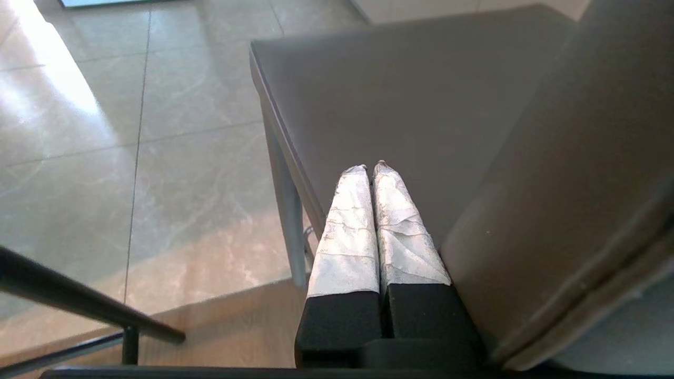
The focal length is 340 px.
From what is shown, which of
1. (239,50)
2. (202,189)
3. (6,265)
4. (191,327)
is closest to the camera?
(6,265)

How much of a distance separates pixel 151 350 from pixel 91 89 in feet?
3.749

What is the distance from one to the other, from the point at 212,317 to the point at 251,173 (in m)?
0.452

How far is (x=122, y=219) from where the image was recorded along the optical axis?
95.0 centimetres

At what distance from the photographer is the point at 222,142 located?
116.1 cm

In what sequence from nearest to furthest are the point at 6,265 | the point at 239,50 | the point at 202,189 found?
the point at 6,265, the point at 202,189, the point at 239,50

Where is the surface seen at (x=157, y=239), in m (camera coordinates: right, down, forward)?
(-0.481, 0.123, 0.908)

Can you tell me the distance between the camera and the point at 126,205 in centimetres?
98.3

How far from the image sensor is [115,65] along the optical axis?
1478 millimetres

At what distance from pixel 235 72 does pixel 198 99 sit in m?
0.223

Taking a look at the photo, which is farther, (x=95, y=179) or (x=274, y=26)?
(x=274, y=26)

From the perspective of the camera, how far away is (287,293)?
823 millimetres

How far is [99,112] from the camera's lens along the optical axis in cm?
126.2

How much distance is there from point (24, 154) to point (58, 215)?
13.36 inches

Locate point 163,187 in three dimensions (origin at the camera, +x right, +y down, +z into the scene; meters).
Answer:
(-0.525, -0.018, 1.027)

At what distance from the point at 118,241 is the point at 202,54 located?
99.0cm

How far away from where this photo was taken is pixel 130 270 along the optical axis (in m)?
0.850

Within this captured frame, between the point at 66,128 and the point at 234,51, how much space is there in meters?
0.737

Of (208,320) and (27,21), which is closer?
(208,320)

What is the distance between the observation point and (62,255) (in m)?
0.871

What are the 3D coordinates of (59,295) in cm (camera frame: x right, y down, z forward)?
(-34.2, 12.5, 41.6)

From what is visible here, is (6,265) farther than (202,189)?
No

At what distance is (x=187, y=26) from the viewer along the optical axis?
5.630 feet
